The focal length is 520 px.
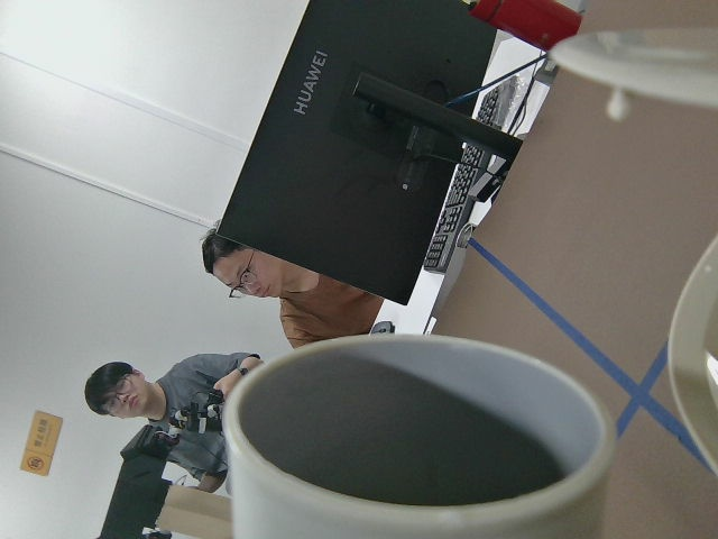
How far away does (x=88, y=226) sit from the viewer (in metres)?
2.54

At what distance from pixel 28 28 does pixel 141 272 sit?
1198 mm

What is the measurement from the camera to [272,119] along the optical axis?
778 mm

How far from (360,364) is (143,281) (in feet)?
8.95

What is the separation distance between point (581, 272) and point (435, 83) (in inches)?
19.58

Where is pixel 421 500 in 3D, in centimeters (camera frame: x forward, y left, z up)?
(15.0, -1.8, -6.7)

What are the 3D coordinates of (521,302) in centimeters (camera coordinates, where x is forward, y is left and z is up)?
(56.3, -17.4, -3.8)

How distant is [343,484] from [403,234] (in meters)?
0.70

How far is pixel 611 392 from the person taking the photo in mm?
391

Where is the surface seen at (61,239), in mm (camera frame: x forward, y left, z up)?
(2538, 1466, 138)

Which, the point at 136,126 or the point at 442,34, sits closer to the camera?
the point at 442,34

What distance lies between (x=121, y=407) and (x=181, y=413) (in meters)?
0.64

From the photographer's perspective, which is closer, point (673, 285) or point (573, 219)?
point (673, 285)

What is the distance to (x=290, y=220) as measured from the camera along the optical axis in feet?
2.55

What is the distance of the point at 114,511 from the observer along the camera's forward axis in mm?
1528

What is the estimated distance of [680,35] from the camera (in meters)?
0.44

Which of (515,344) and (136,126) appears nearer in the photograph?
(515,344)

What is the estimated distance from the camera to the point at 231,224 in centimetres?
75.4

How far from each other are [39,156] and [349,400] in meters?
2.80

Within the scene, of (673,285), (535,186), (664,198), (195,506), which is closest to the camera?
(673,285)

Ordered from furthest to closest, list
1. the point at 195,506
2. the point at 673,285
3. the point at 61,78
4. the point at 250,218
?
the point at 61,78 > the point at 195,506 > the point at 250,218 > the point at 673,285

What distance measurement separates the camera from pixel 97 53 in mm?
2353

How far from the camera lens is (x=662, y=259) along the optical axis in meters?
0.39
